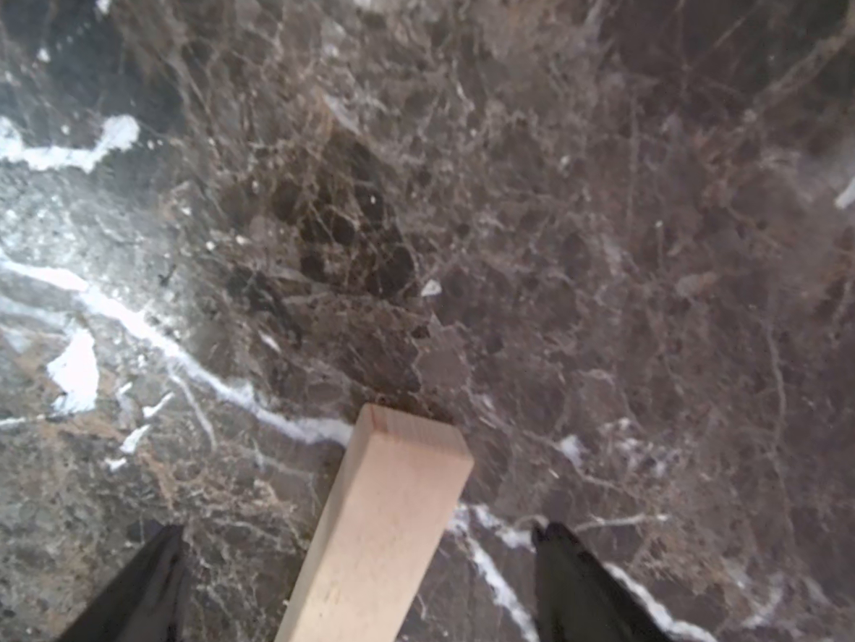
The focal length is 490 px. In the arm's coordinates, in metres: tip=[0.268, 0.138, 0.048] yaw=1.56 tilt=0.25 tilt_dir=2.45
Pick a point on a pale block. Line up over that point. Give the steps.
Pale block: pixel (406, 466)
Going straight down, the gripper lands at: (343, 452)
Offset right in the image ~ 0.015 m
Offset up in the image ~ -0.001 m
Image right, in the arm's axes = (cos(yaw), sin(yaw)) = (cos(1.56), sin(1.56)) = (0.011, 1.000)
Image up, in the arm's axes = (-sin(yaw), cos(yaw)) = (-1.000, 0.011)
Move = offset right * image right + offset up * image up = 0.015 * (0.011, 1.000) + (-0.001) * (-1.000, 0.011) = (0.001, 0.015) m
Goal = tip + move = (0.268, 0.138) + (0.001, 0.015) = (0.269, 0.153) m
Length of the move = sqrt(0.001**2 + 0.015**2) = 0.015 m
Already lined up (within 0.02 m)? 0.015 < 0.02, so yes
